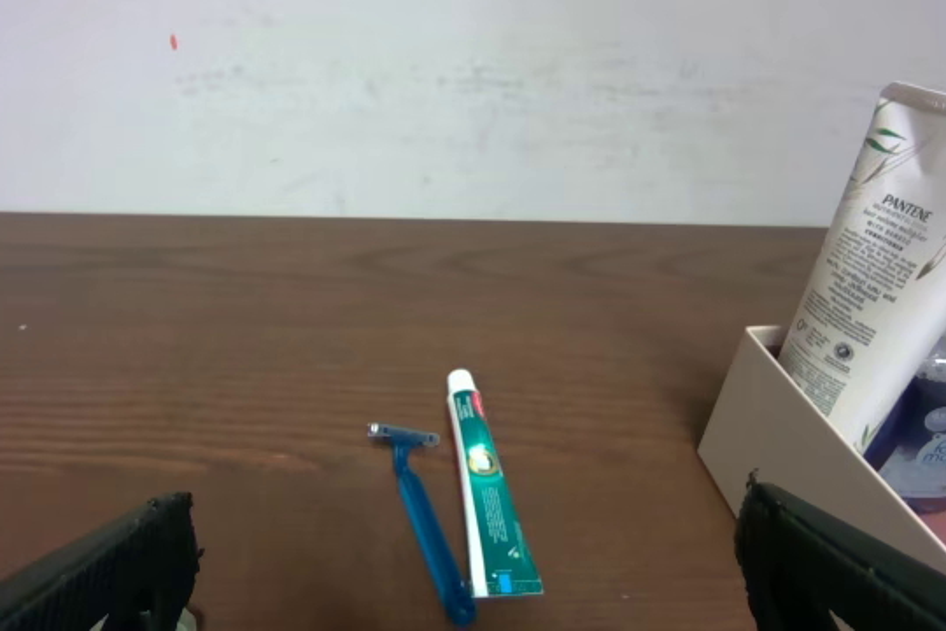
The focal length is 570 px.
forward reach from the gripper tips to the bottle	149 millimeters
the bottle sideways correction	237 millimeters to the right
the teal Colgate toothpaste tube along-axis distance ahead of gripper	116 millimeters
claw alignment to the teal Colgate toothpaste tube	21 millimeters to the right, 146 millimeters down
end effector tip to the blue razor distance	245 millimeters
